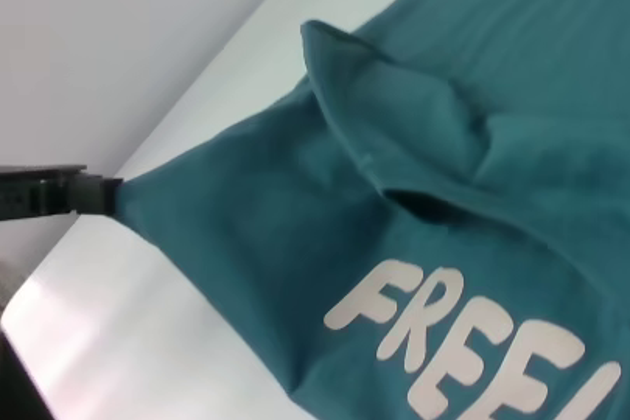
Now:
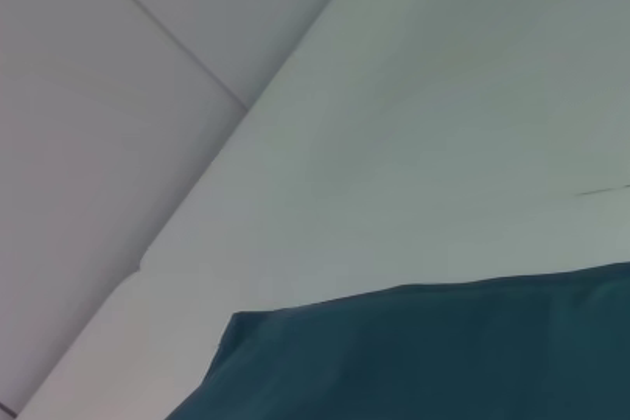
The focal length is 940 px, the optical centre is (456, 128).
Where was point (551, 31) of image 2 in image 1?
out of view
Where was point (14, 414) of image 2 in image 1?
out of view
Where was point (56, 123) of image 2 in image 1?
out of view
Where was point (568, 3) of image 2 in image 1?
out of view
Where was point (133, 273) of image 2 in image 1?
out of view
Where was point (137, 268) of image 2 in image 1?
out of view
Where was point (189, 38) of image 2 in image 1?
out of view
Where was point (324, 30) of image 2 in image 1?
out of view
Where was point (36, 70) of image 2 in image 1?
out of view
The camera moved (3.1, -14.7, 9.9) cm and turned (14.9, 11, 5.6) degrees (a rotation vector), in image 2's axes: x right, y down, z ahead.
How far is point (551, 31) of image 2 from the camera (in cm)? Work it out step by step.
Same point in image 1: out of view, so can't triangulate
Estimated depth ≈ 68.9 cm
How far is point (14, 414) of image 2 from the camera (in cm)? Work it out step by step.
Same point in image 1: out of view, so can't triangulate
Estimated depth ≈ 85.1 cm
